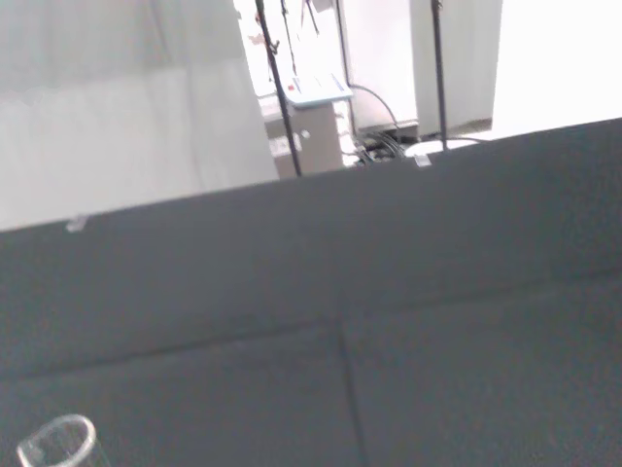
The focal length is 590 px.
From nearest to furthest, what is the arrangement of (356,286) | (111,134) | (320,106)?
(356,286)
(111,134)
(320,106)

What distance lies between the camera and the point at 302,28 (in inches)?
94.80

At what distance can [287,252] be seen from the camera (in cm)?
69.4

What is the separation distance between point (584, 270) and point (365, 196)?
0.290 m

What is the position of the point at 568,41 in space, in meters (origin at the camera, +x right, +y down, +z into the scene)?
(0.510, -0.388, 1.202)

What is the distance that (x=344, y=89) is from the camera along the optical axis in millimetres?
2185

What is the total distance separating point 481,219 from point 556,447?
31.7cm

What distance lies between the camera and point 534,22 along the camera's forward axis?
4.221 feet

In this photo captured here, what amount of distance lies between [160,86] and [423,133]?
117.9 centimetres

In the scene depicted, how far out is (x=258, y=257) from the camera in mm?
695

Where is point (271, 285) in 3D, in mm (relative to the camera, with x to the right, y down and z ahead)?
(-46, 55, 642)

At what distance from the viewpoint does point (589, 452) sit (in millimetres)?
415

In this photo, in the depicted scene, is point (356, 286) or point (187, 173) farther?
point (187, 173)

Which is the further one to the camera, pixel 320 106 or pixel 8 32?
pixel 320 106

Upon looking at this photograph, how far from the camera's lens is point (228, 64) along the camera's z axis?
182.4 centimetres

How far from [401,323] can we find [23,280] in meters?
0.471

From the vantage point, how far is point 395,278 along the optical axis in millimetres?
618

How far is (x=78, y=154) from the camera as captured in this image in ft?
5.777

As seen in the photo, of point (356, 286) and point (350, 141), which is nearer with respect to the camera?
point (356, 286)

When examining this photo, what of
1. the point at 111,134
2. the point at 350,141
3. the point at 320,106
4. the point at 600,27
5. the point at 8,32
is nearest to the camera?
the point at 600,27

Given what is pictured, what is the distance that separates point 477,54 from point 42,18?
1.560 meters

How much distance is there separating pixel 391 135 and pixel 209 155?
1.011m

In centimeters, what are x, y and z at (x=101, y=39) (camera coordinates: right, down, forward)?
(-57.8, -53.3, 163.4)
